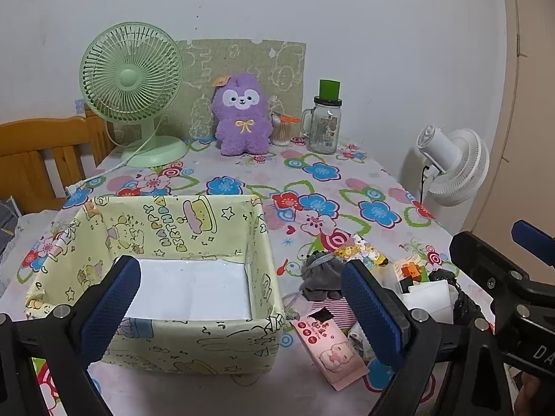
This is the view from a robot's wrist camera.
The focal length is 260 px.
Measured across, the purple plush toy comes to 12.1 cm.
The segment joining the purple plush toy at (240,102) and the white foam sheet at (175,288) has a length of 47.3 cm.
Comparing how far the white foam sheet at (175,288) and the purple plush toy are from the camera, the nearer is the white foam sheet.
